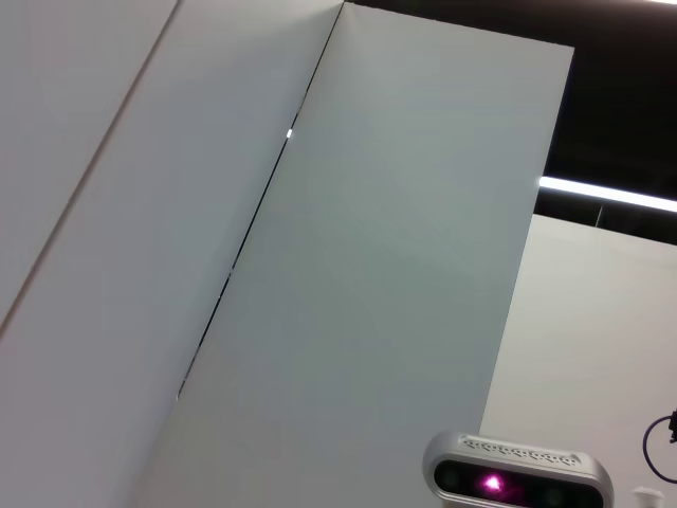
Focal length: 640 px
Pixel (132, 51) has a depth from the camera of two feet.
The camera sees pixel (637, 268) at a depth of ten feet.
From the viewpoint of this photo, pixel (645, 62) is ten feet away.
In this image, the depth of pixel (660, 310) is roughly ten feet.
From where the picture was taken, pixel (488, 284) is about three feet away.
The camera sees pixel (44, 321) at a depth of two feet.
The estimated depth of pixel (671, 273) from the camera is ten feet.
